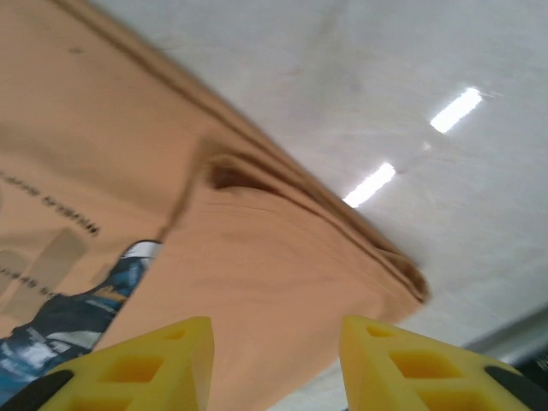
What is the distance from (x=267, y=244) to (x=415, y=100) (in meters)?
0.096

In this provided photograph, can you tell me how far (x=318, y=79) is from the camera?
135 mm

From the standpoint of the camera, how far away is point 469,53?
4.92 inches

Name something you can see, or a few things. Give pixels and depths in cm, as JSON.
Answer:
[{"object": "tan t-shirt", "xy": [257, 282], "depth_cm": 18.8}]

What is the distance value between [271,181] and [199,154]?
0.036m

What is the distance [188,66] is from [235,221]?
0.074 meters

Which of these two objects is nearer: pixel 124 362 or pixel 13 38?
pixel 124 362

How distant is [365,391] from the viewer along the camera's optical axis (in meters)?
0.070

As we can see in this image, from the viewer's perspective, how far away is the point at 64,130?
6.14 inches

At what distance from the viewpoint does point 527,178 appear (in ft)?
0.477

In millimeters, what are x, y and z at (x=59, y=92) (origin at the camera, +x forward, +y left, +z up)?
(148, 93, 50)

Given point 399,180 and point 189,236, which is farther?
point 189,236

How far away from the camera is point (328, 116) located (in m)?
0.141

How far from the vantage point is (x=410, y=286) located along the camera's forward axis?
0.160 meters

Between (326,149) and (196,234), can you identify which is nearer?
(326,149)

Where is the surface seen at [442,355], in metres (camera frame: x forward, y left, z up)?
(0.068, -0.035, -0.030)

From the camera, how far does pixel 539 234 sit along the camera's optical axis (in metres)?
0.157

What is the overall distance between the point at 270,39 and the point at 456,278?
0.486 ft
